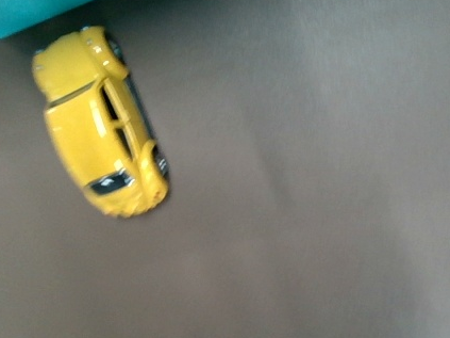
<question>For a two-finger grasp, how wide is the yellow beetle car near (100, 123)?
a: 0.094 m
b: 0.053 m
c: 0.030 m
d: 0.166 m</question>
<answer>b: 0.053 m</answer>
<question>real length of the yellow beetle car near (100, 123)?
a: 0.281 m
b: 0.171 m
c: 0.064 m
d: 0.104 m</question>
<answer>d: 0.104 m</answer>
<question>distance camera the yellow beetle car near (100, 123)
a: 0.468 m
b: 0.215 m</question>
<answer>b: 0.215 m</answer>
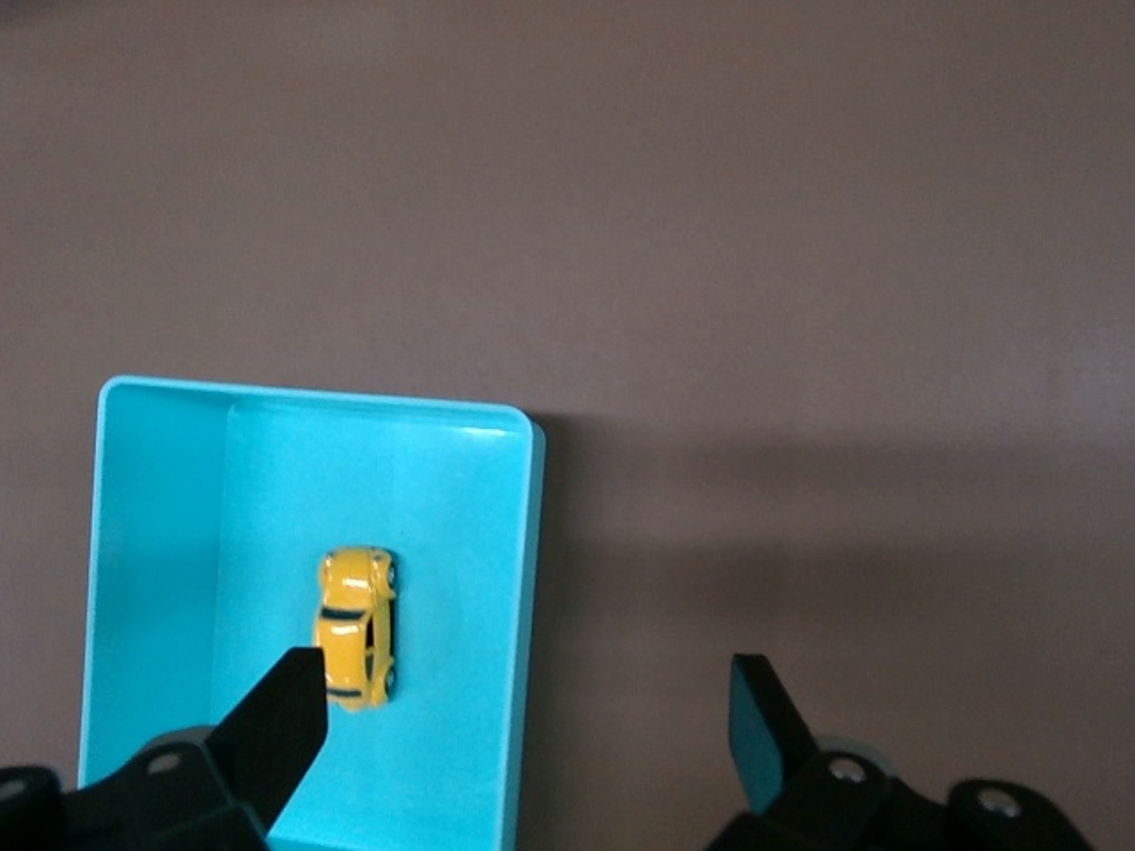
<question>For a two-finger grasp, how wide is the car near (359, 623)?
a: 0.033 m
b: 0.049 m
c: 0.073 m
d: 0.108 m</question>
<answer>b: 0.049 m</answer>
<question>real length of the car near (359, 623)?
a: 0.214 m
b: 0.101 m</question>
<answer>b: 0.101 m</answer>
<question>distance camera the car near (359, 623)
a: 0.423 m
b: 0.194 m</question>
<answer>a: 0.423 m</answer>
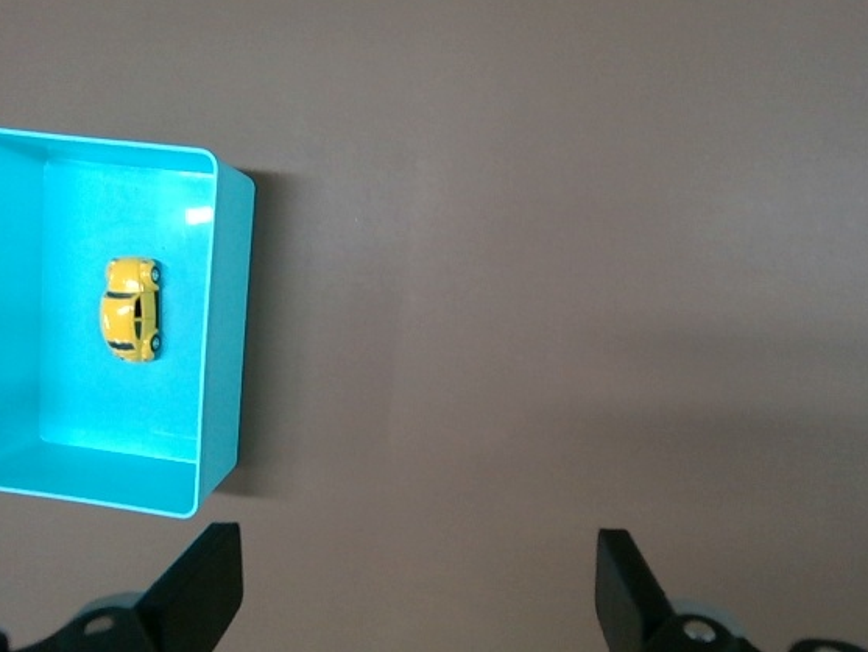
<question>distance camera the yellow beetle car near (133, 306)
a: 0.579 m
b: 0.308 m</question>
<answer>a: 0.579 m</answer>
